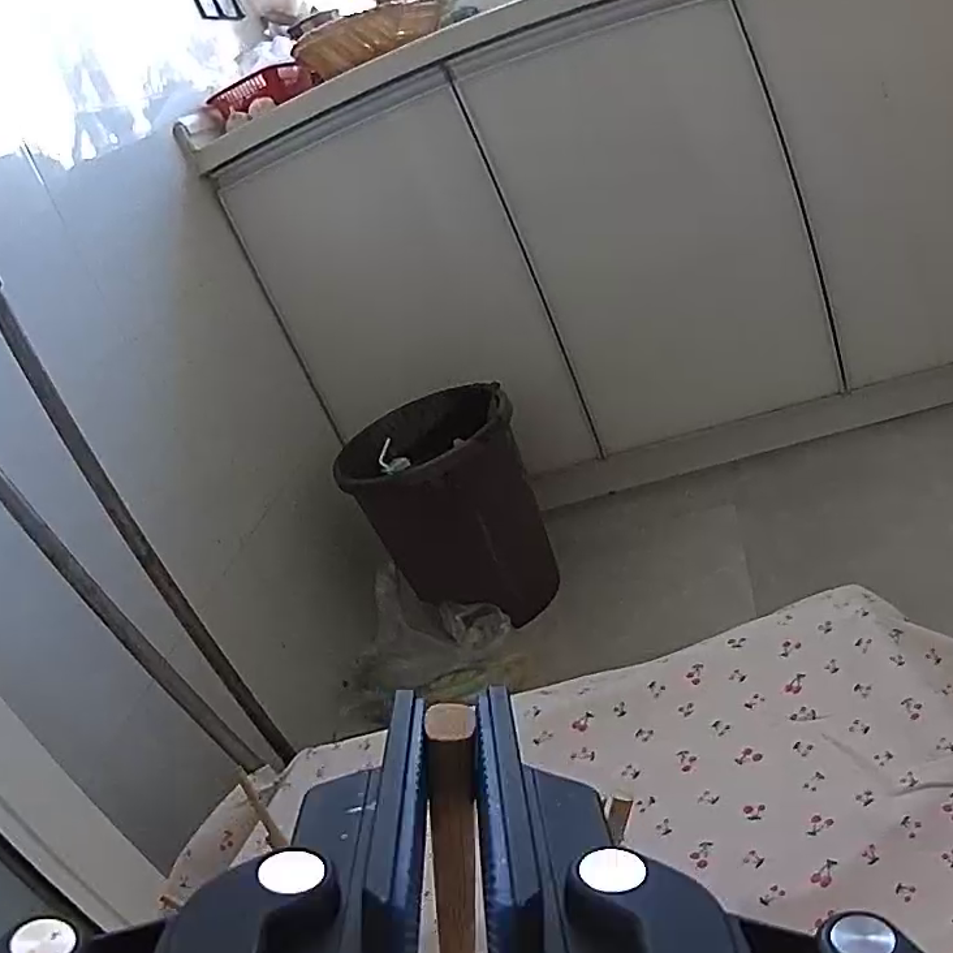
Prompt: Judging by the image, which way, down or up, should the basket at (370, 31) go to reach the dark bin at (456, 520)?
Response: Down.

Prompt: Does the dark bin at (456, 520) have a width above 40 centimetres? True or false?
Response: False.

